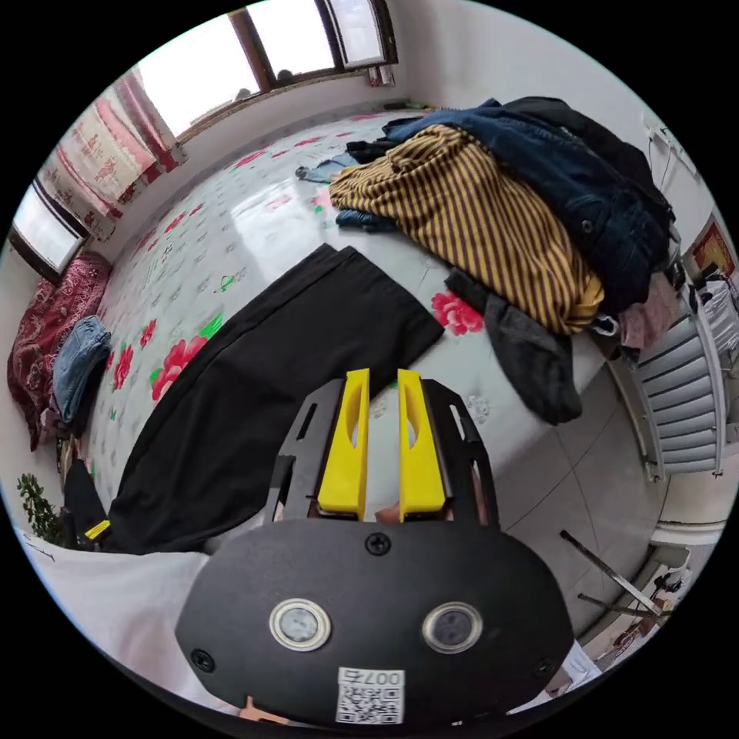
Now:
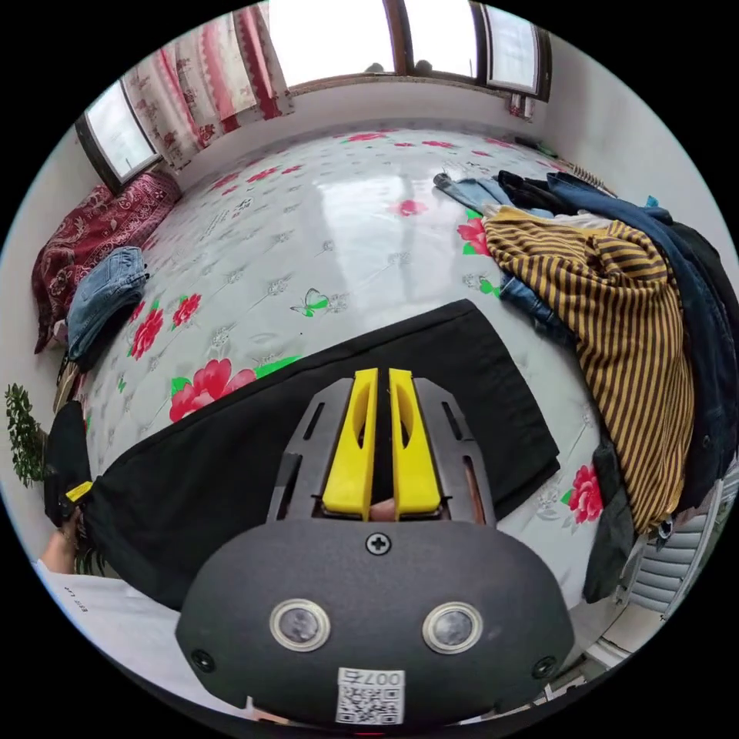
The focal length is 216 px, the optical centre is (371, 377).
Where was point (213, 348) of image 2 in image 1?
[172, 340]
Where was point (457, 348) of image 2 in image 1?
[309, 263]
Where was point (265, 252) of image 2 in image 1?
[191, 271]
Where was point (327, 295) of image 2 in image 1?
[232, 275]
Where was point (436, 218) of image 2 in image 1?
[298, 200]
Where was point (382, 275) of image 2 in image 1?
[263, 249]
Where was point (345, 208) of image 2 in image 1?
[237, 221]
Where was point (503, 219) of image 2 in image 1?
[340, 178]
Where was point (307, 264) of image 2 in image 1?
[218, 265]
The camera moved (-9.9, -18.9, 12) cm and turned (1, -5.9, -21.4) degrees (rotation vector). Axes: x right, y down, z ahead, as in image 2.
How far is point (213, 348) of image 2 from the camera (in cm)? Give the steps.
In image 1: (172, 340)
Lens distortion: too large to triangulate
Estimated depth ≈ 30.4 cm
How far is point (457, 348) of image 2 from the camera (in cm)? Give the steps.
In image 1: (309, 263)
Lens distortion: too large to triangulate
Estimated depth ≈ 25.1 cm
